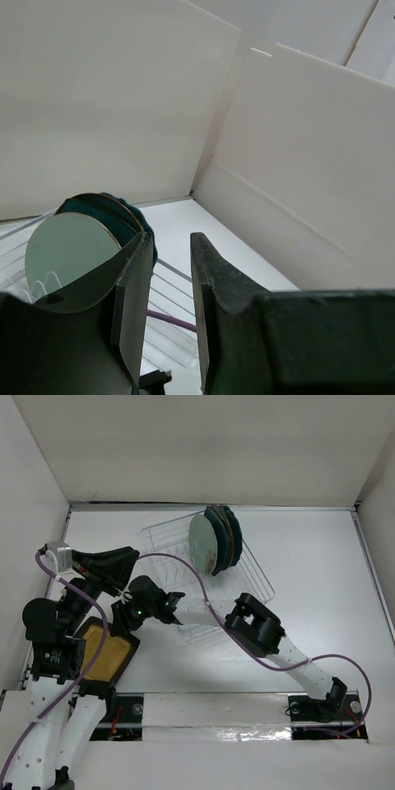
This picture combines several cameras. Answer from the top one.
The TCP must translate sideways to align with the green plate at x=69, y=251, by 178 millimetres left.
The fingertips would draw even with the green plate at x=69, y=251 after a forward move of 187 millimetres.
